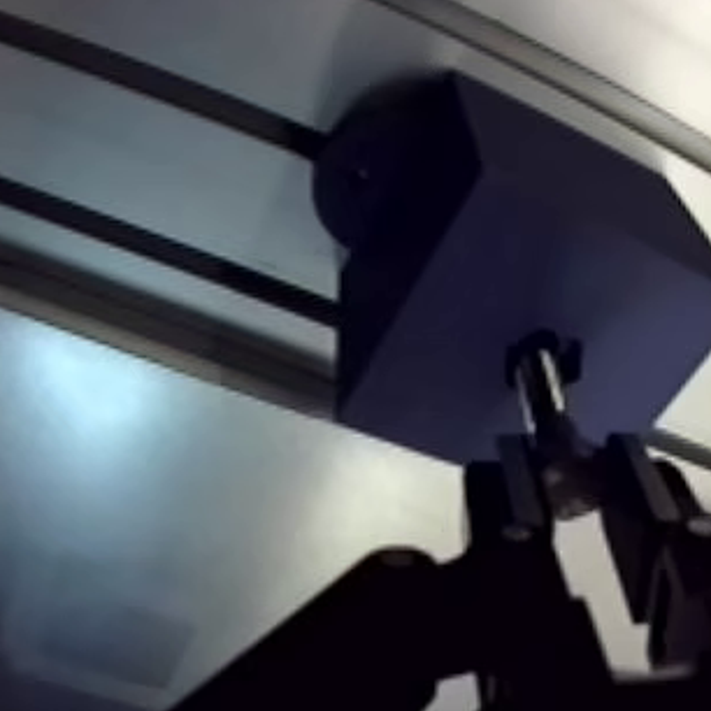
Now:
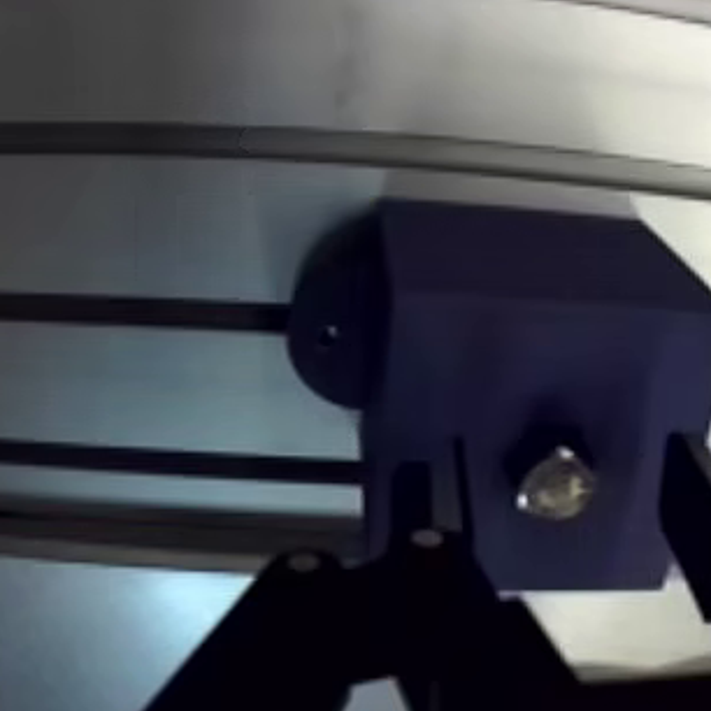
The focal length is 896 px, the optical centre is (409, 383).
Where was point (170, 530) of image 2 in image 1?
[122, 310]
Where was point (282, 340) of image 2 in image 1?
[309, 165]
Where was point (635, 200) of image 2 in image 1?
[663, 156]
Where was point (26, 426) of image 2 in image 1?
[21, 167]
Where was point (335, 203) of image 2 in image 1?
[408, 58]
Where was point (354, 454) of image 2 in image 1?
[331, 293]
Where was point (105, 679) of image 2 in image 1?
[7, 441]
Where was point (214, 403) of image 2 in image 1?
[216, 202]
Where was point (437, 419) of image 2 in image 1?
[467, 291]
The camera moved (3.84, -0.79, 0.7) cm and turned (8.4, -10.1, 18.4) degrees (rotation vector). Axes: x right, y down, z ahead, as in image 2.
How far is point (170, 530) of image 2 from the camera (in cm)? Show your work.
In image 1: (122, 310)
Lens distortion: too large to triangulate
Estimated depth ≈ 27.9 cm
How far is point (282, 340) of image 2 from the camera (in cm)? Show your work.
In image 1: (309, 165)
Lens distortion: small
With the camera's turn undone = (309, 165) rotated by (-8.4, 10.1, -18.4) degrees = (424, 316)
Parallax in x = 424 − 282 = 142 px
Pixels from centre = 424 − 409 = 15 px
Depth = (focal length × move right − pixels from centre × move ahead) ÷ parallax = (896 × 3.84 − 15 × 0.7) ÷ 142 = (3440.64 − 10.5) ÷ 142 = 3430.14 ÷ 142 = 24.2 cm
